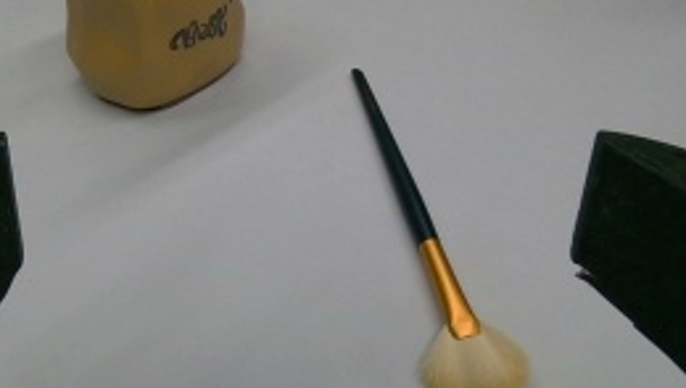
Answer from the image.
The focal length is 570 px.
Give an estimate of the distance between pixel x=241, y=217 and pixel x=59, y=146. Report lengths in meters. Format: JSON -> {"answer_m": 0.088}
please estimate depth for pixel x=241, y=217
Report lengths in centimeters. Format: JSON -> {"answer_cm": 20.7}
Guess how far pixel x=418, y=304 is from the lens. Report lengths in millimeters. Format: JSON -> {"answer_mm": 190}
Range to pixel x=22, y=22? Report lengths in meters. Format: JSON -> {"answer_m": 0.294}
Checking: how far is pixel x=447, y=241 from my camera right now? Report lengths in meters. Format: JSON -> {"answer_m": 0.209}
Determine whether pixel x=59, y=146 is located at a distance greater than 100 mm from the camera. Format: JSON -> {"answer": true}
